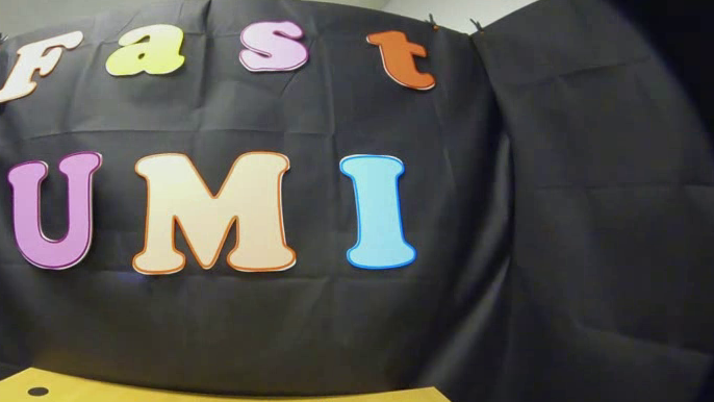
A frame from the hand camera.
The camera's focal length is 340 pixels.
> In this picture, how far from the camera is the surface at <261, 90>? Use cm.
The depth is 85.5 cm.
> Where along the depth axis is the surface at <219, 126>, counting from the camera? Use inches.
The camera is 30.6 in from the surface at <219, 126>.
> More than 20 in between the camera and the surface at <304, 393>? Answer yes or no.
Yes
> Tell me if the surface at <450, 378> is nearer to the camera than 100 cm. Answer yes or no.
Yes
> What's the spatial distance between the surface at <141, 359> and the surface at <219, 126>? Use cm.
Somewhere around 68.1 cm.
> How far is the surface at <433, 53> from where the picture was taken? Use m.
Depth: 1.134 m.
